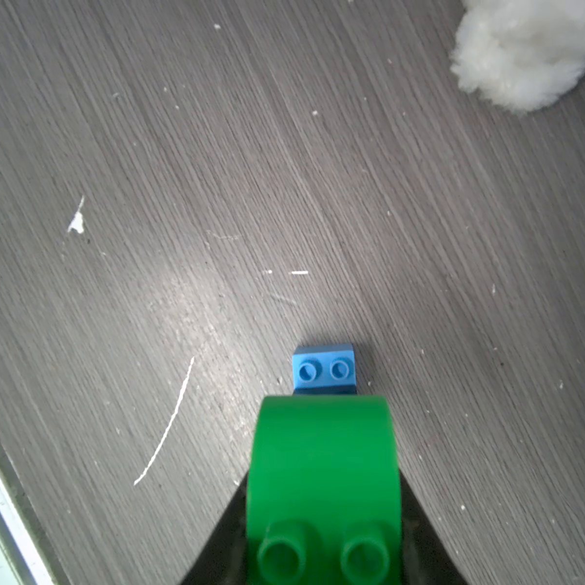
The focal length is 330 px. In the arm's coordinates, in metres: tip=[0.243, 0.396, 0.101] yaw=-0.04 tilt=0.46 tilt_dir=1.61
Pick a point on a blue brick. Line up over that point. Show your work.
Blue brick: at (325, 364)
Going straight down, the gripper lands at: (332, 481)
Gap right in the picture ≈ -0.006 m
Gap up in the picture ≈ 0.019 m
Picture right, in the arm's axes = (cos(yaw), sin(yaw)) = (cos(-0.04), sin(-0.04)) = (0.999, -0.040)
Picture up, in the arm's axes = (-sin(yaw), cos(yaw)) = (0.040, 0.999)
Move = gap right × picture right + gap up × picture up = -0.006 × (0.999, -0.040) + 0.019 × (0.040, 0.999) = (-0.005, 0.019) m
New position = tip + move = (0.243, 0.396) + (-0.005, 0.019) = (0.238, 0.415) m
Distance to move = √((-0.005)² + 0.019²) = 0.01965 m
Lined up before the move (within 0.02 m)? 0.01965 < 0.02, so yes
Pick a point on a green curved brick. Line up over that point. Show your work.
Green curved brick: at (322, 486)
Going straight down, the gripper lands at: (332, 481)
Gap right in the picture ≈ -0.001 m
Gap up in the picture ≈ 0.014 m
Picture right, in the arm's axes = (cos(yaw), sin(yaw)) = (cos(-0.04), sin(-0.04)) = (0.999, -0.040)
Picture up, in the arm's axes = (-sin(yaw), cos(yaw)) = (0.040, 0.999)
Move = gap right × picture right + gap up × picture up = -0.001 × (0.999, -0.040) + 0.014 × (0.040, 0.999) = (0.000, 0.014) m
New position = tip + move = (0.243, 0.396) + (0.000, 0.014) = (0.243, 0.410) m
Distance to move = √(0.000² + 0.014²) = 0.014 m
Lined up before the move (within 0.02 m)? 0.014 < 0.02, so yes
